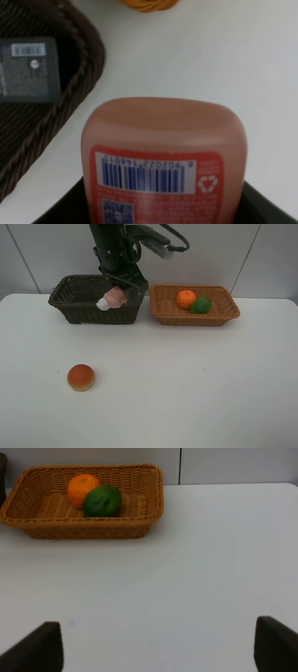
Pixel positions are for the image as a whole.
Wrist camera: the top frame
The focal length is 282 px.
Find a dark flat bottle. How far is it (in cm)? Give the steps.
Pixel: (28, 70)
Endpoints: (30, 37), (30, 102)
Span in the image = 102 − 37 = 65 px
True span ≈ 5.7 cm
Depth = focal length × true span / span in the image = 282 × 5.7 / 65 = 24.7 cm
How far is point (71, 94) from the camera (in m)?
0.211
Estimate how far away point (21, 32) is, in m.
0.293
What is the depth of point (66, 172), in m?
0.335
